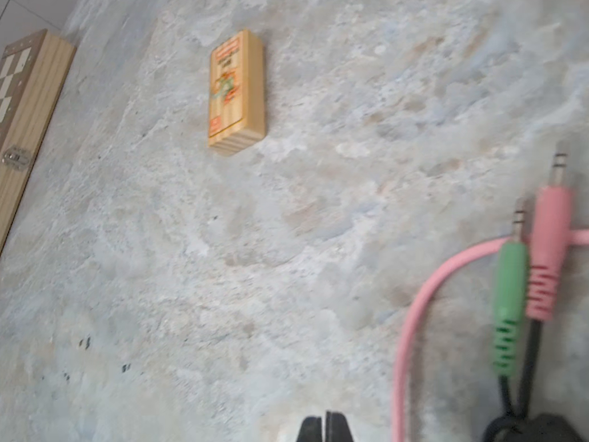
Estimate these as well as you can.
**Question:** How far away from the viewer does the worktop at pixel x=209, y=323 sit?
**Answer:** About 189 mm

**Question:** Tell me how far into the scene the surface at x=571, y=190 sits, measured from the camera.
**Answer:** About 108 mm

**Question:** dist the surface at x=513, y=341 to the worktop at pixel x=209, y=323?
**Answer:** About 133 mm

